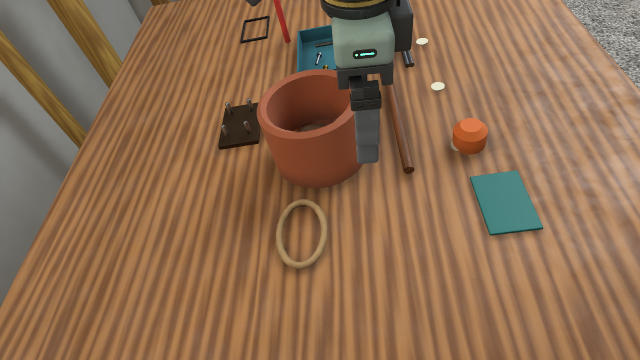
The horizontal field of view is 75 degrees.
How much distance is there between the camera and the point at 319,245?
68.3cm

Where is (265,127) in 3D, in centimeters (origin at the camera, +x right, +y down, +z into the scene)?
(-9.4, -9.0, 71.2)

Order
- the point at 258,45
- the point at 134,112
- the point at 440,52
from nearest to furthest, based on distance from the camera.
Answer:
the point at 440,52 → the point at 134,112 → the point at 258,45

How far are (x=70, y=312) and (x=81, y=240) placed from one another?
0.504 ft

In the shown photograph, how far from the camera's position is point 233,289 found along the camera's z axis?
0.67 metres

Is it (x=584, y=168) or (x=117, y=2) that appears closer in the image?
(x=584, y=168)

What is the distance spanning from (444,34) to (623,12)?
5.776 feet

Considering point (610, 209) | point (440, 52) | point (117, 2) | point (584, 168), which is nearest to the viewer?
point (610, 209)

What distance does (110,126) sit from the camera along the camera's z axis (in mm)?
1038

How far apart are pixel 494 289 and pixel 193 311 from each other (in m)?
0.46

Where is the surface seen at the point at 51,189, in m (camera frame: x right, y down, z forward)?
(-1.206, 0.043, 1.861)

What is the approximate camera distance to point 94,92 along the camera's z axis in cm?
226.2

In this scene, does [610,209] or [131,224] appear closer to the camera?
[610,209]

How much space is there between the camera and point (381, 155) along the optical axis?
801 millimetres

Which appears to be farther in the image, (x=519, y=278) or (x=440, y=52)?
(x=440, y=52)

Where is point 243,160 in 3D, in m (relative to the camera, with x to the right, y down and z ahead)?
(-0.160, -0.041, 0.866)

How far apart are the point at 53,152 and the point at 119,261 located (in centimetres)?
146.1

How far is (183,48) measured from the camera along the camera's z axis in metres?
1.23

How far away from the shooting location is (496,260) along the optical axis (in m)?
0.62

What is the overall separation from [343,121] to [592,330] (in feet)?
1.49

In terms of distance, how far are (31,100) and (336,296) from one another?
6.021 feet

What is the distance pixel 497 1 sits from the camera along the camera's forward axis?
106.8cm

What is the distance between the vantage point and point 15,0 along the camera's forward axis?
5.952ft
